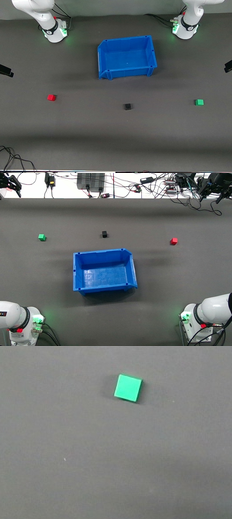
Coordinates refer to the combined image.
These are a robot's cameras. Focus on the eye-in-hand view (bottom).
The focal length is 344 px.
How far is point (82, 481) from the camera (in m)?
0.606
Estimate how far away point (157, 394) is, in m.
0.569
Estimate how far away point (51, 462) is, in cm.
60.0
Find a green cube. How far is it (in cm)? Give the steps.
Position in the image: (128, 387)
Edge pixels: (116, 385), (141, 391)
Size in the image = sqrt((141 - 116)^2 + (391 - 385)^2) = 26 px
Actual size ≈ 4.0 cm
Depth = focal length * actual size / size in the image = 344 * 4.0 / 26 = 52.9 cm
